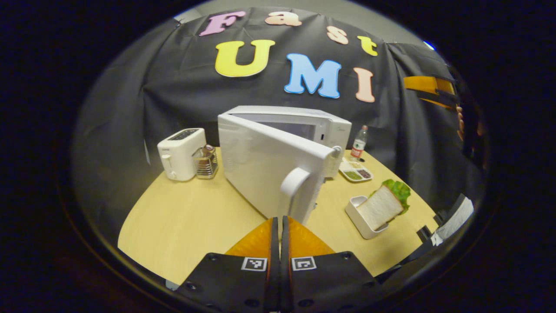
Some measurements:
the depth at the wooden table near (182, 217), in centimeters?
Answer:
approx. 30.4 cm
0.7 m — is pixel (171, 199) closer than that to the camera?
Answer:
yep
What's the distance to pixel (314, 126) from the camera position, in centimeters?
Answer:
approx. 46.1 cm
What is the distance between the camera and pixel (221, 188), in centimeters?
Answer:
approx. 45.9 cm
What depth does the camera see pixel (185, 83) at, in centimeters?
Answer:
approx. 53.8 cm
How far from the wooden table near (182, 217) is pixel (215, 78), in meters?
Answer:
approx. 0.751 m
